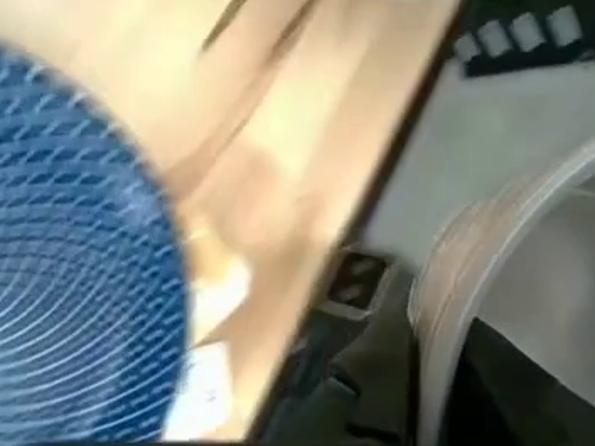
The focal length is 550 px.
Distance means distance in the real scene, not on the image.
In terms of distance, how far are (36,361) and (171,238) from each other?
81mm

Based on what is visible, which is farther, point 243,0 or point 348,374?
point 243,0

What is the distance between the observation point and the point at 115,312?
0.266 metres

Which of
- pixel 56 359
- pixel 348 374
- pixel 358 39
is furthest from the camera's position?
pixel 358 39

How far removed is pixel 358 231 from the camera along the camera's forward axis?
14.81 inches

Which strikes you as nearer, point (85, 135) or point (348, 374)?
point (348, 374)

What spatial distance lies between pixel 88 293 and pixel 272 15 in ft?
0.621

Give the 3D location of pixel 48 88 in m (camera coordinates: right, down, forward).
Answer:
(-0.107, -0.058, 0.250)

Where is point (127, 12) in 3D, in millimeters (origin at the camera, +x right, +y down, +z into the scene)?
(-81, -101, 275)

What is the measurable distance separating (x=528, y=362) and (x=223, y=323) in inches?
9.89

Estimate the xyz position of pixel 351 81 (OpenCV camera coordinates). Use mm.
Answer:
(38, -96, 372)

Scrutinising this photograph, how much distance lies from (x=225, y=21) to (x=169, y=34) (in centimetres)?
3.6

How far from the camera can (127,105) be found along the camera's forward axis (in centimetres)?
27.6

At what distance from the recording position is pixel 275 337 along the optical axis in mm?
338

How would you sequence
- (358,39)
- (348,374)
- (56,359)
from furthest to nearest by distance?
(358,39), (56,359), (348,374)

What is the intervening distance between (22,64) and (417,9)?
283 mm

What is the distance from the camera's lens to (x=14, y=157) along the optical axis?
242 millimetres

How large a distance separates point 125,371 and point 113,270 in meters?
0.050

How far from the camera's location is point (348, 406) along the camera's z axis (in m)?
0.065

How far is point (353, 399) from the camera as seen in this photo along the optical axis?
6.7 cm

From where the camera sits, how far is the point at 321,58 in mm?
355

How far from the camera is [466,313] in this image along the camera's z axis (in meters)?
0.077
